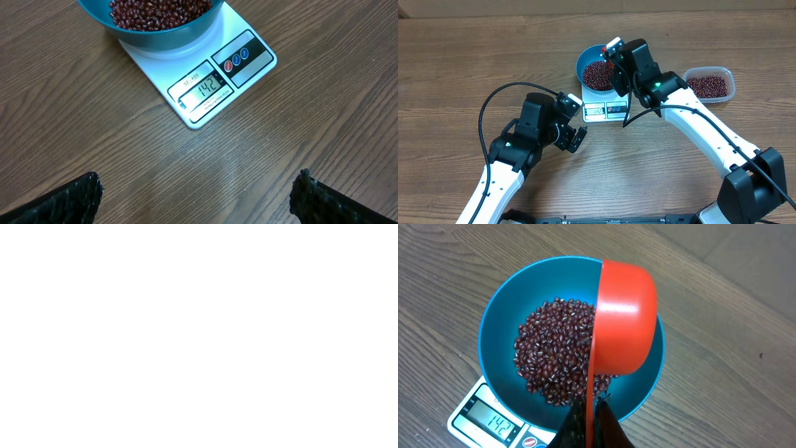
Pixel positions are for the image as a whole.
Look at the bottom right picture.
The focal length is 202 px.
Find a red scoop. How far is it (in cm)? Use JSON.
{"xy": [625, 317], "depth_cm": 9.9}
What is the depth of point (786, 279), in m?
0.321
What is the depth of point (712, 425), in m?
0.278
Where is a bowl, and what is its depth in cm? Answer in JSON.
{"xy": [491, 317], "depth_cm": 18.1}
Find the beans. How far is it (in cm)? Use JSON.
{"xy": [553, 354], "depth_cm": 21.7}
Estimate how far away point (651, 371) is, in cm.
19.2
